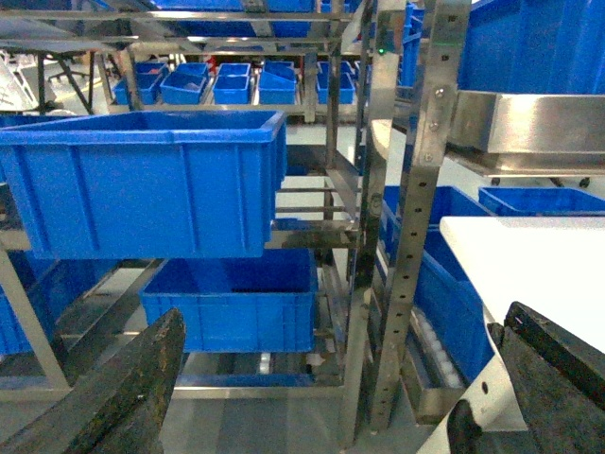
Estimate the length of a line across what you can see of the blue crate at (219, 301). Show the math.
Physical size ≈ 40.4 cm
Edge pixels: (142, 302), (314, 300)
Size in the image = √((314 - 142)² + (302 - 300)²) = 172 px
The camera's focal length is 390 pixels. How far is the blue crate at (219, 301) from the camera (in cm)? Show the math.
Depth = focal length × physical size / size in the image = 390 × 40.4 / 172 = 91.6 cm
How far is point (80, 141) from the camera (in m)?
0.443
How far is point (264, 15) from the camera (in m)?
0.728
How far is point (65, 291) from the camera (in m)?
1.121
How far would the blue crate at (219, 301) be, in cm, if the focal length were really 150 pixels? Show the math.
Depth = focal length × physical size / size in the image = 150 × 40.4 / 172 = 35.2 cm
